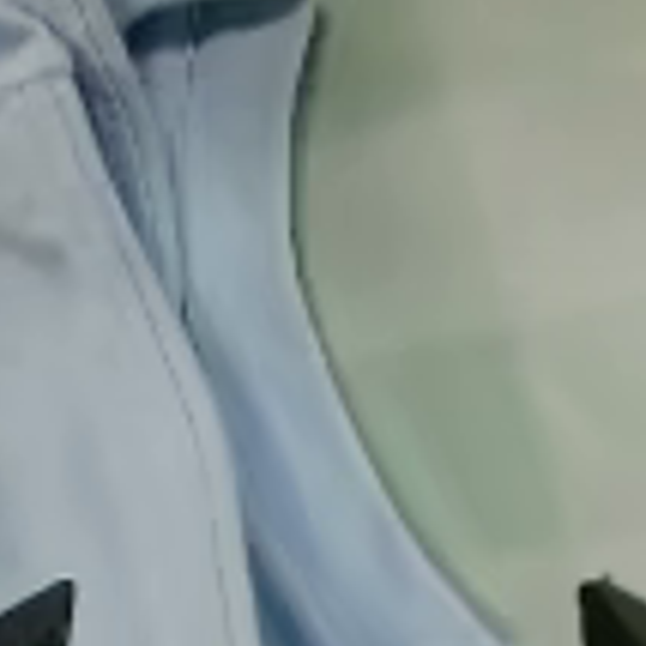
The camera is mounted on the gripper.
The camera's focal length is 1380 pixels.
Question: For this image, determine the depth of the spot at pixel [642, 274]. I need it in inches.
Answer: 9.2 in

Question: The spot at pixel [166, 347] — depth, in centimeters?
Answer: 27.2 cm

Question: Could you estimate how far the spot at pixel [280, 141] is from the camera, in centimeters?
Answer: 25.6 cm

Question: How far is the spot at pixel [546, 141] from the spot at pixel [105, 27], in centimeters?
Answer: 8.7 cm

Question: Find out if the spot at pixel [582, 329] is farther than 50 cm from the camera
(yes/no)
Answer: No

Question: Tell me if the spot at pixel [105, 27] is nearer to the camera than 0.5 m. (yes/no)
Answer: Yes

